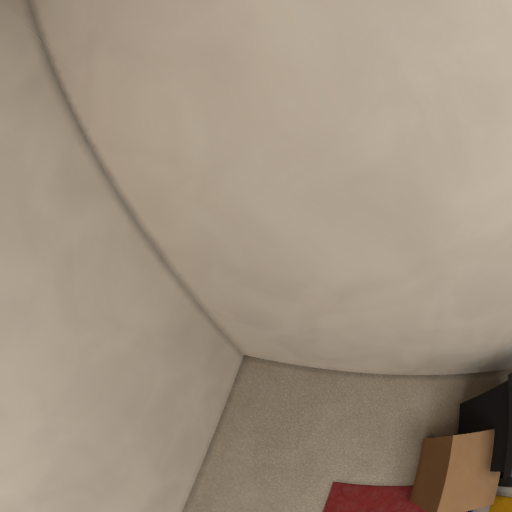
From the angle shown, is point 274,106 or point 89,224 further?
point 89,224

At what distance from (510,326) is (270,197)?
123.2 cm

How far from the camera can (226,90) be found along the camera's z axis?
39.3 cm

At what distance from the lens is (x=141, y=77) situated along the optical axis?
0.40 m

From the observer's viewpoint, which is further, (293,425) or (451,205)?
(293,425)

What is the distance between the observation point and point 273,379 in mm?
1512

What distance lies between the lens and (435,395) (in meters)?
1.02

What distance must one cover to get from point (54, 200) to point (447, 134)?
39.87 inches

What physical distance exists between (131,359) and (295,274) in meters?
0.73

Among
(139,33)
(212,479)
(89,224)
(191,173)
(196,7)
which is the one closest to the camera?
(196,7)

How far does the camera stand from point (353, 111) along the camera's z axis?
35.3cm

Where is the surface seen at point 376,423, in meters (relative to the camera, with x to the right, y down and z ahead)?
(0.763, 1.061, 1.066)

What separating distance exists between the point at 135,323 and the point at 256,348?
903mm

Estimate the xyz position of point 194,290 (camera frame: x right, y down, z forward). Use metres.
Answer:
(-0.302, 0.169, 1.108)

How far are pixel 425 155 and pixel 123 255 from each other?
964 millimetres

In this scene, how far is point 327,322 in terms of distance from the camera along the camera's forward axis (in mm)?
948

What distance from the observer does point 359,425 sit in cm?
109.8

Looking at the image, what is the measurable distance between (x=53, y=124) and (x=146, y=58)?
1.304 ft

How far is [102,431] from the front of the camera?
0.59 meters

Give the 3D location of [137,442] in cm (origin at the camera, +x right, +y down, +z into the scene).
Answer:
(-54.6, 86.0, 73.0)

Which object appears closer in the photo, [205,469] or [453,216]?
[453,216]

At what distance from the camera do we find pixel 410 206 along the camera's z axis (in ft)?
1.48

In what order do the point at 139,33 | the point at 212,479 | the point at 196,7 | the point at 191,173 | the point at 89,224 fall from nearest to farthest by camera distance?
the point at 196,7 < the point at 139,33 < the point at 191,173 < the point at 89,224 < the point at 212,479
